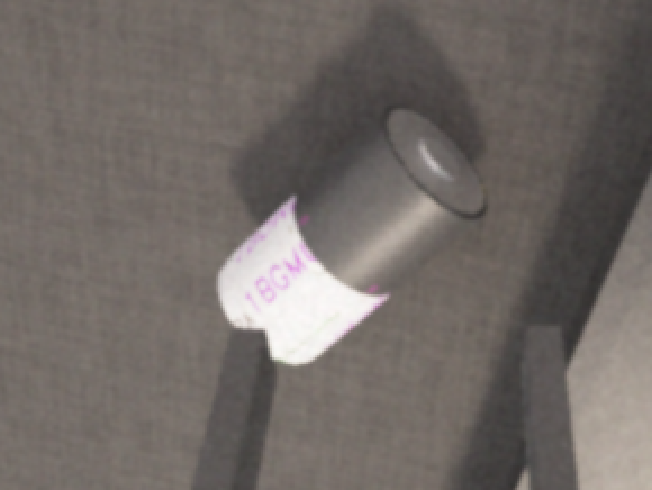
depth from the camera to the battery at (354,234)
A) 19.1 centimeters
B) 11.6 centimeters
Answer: A
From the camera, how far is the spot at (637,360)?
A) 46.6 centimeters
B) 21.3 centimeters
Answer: B
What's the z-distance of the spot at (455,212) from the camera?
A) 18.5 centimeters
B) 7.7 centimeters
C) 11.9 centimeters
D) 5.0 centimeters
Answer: A
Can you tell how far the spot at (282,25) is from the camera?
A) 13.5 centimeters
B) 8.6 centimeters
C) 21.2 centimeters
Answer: C
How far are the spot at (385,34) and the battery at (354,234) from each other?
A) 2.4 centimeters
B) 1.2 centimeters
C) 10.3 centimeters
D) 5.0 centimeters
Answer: D
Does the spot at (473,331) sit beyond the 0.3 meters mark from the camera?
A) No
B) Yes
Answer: A
